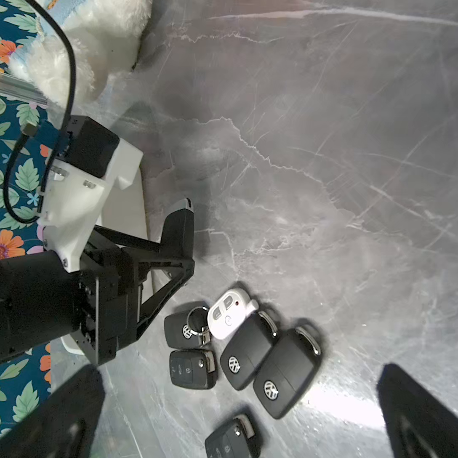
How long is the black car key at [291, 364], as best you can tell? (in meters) 0.066 m.
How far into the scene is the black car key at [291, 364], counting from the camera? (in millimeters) 206 mm.
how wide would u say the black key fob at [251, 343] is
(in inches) 1.3 in.
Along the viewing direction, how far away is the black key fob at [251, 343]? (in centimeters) 23.1 cm.
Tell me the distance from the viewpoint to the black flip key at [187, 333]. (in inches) 11.2 in.
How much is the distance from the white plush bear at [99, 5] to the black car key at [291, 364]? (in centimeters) 37.4 cm.
